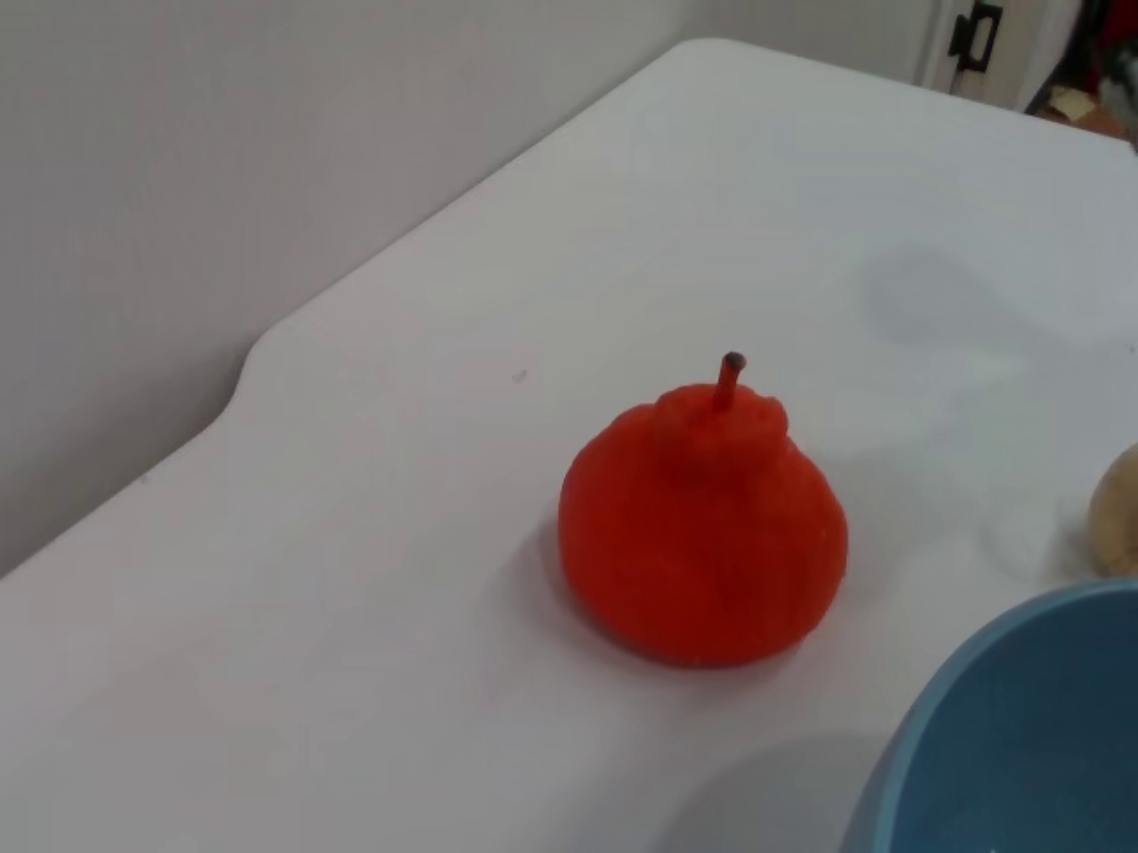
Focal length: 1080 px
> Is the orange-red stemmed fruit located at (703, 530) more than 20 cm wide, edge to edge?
No.
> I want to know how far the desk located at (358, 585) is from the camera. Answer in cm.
About 33.8 cm.
